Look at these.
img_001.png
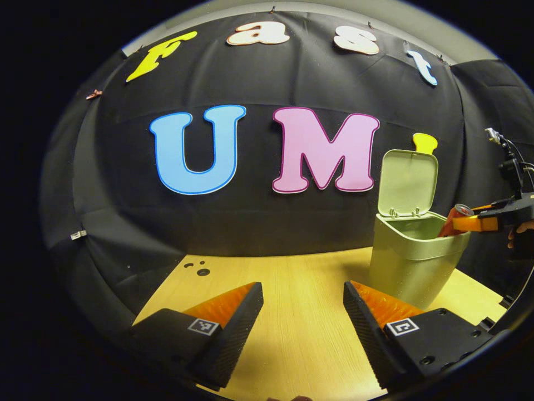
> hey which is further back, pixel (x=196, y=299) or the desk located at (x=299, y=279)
The desk located at (x=299, y=279).
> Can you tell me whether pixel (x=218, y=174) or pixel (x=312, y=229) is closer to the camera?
Pixel (x=218, y=174).
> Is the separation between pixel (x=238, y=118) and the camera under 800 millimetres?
Yes.
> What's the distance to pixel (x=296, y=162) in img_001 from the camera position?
~510 millimetres.
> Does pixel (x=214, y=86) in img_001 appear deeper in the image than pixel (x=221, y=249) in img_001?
No.
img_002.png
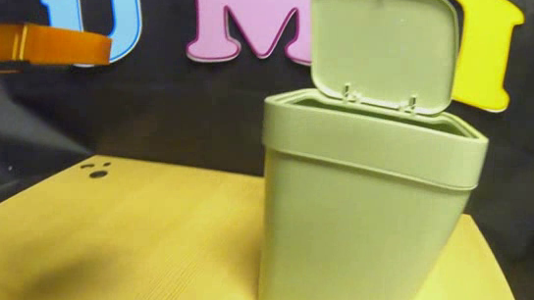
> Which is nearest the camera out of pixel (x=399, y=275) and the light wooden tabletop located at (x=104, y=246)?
Pixel (x=399, y=275).
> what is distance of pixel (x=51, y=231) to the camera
~474 millimetres.
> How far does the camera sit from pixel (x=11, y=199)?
~592 millimetres.
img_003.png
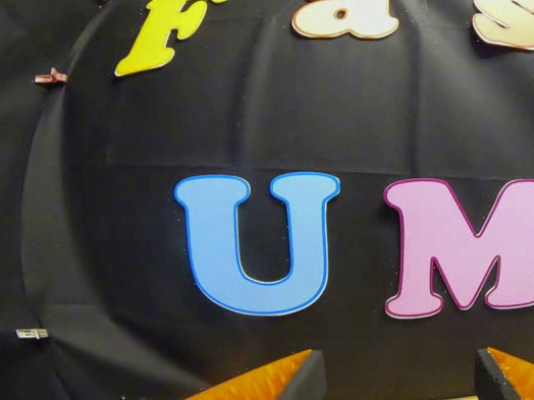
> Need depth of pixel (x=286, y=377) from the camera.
~118 millimetres.
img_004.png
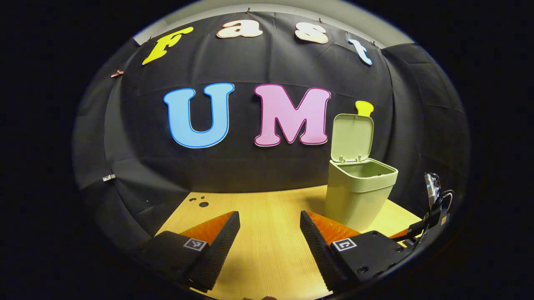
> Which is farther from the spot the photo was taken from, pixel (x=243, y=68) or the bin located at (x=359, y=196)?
Pixel (x=243, y=68).
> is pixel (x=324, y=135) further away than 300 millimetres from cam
Yes.
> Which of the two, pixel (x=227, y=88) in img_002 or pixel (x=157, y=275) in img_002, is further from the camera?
Pixel (x=227, y=88) in img_002.
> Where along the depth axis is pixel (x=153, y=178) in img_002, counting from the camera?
~743 millimetres.
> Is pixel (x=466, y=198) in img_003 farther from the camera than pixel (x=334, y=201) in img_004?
Yes.
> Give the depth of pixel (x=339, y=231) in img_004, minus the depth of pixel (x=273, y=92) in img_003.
-547 millimetres.
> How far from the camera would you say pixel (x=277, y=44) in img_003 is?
~640 millimetres.
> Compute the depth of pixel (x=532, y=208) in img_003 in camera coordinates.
~457 millimetres.
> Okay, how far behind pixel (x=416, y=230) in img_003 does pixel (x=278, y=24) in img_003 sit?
~111 millimetres.
